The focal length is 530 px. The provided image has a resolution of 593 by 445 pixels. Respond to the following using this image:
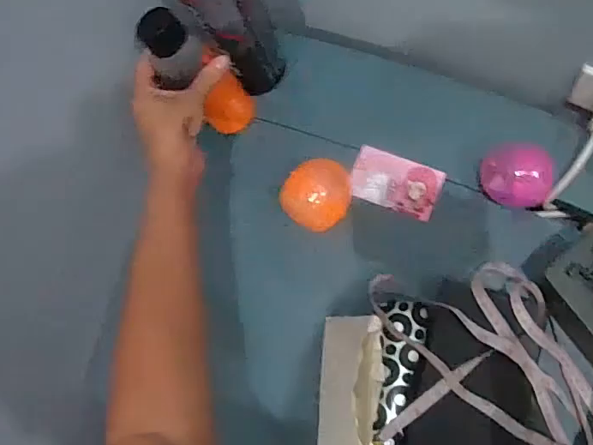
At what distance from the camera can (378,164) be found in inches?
21.28

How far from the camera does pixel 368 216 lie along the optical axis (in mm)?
529

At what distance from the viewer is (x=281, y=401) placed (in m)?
0.504

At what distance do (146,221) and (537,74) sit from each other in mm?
412

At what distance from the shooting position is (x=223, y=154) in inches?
23.18

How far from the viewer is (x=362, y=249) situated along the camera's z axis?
20.63 inches

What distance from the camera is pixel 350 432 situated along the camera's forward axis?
41.2 centimetres

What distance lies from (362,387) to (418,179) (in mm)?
223

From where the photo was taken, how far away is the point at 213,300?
0.547 meters

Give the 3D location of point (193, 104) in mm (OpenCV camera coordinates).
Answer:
(-92, -103, 451)

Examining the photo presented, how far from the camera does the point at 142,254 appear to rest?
15.47 inches

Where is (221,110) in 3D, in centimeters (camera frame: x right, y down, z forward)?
(-8.3, -11.9, 55.5)

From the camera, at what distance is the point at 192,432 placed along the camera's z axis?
0.339m

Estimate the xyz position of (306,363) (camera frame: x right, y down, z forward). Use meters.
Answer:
(0.007, 0.137, 0.507)
